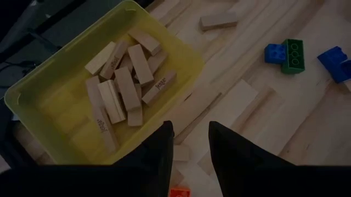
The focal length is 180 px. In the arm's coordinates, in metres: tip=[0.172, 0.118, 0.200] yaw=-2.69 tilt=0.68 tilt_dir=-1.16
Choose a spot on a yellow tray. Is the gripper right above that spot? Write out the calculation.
Yellow tray: pixel (72, 110)
Spot straight below the gripper: (179, 149)
Error right in the image ≈ -0.193 m
Error up in the image ≈ 0.069 m
Image right, in the arm's axes = (cos(yaw), sin(yaw)) = (cos(-2.69), sin(-2.69)) = (-0.900, -0.436)
Image up, in the arm's axes = (-sin(yaw), cos(yaw)) = (0.436, -0.900)
Move = error right * image right + error up * image up = -0.193 * (-0.900, -0.436) + 0.069 * (0.436, -0.900) = (0.204, 0.022) m
New position = tip + move = (0.172, 0.118) + (0.204, 0.022) = (0.376, 0.140) m
Distance to move = sqrt(0.204^2 + 0.022^2) = 0.205 m
Lined up (within 0.02 m)? 0.205 >= 0.02, so no
